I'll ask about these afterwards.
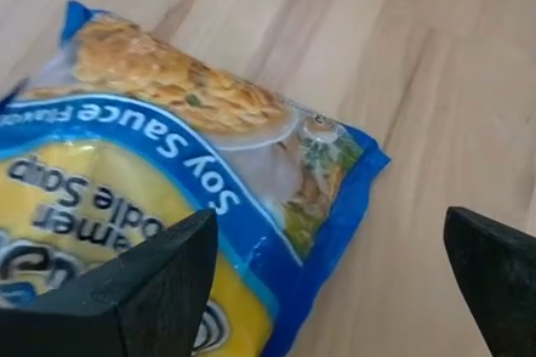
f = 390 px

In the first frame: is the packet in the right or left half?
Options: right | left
left
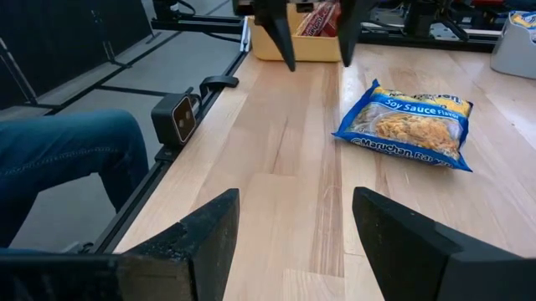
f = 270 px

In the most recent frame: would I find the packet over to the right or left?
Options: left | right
right
